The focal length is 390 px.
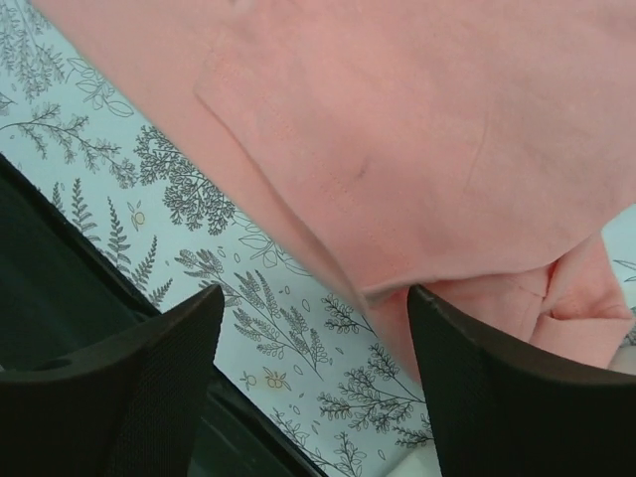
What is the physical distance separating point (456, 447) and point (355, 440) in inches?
4.76

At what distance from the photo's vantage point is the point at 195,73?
0.714 ft

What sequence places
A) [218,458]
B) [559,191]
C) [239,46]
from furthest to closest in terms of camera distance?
[218,458], [239,46], [559,191]

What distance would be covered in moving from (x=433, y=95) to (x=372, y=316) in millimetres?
103

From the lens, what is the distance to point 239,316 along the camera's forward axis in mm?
222

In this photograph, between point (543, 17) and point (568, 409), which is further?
point (543, 17)

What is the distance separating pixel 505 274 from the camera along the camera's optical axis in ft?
0.501

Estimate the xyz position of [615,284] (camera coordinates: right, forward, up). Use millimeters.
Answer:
(122, 158, -17)

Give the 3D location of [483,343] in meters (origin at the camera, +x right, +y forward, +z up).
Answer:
(0.038, 0.089, -0.023)

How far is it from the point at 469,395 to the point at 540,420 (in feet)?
0.097

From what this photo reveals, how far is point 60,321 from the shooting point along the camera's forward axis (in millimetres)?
273

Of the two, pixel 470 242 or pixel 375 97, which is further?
pixel 375 97

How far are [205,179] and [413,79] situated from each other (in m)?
0.123

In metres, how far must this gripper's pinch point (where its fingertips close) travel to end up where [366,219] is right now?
0.056

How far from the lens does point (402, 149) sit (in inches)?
7.11

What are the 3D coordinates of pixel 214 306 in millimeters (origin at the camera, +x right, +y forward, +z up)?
(-37, 137, -22)

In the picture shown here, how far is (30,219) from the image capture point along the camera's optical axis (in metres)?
0.274

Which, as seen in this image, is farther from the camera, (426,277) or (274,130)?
(274,130)

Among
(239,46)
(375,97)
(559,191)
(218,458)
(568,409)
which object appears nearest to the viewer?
(568,409)

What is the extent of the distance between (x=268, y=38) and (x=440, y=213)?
12.6 cm

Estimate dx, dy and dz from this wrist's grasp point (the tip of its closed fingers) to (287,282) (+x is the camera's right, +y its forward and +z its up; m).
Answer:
(-0.015, 0.061, -0.002)

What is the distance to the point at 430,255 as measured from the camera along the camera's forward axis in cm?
16.8

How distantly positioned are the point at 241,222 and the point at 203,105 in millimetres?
69

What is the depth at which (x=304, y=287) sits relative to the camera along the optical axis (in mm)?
207

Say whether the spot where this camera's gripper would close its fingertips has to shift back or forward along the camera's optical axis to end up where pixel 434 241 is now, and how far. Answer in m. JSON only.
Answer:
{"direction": "forward", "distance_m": 0.020}

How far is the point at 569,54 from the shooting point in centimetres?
15.5

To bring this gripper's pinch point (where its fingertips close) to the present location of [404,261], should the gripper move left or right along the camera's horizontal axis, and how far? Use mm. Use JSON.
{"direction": "right", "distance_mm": 40}
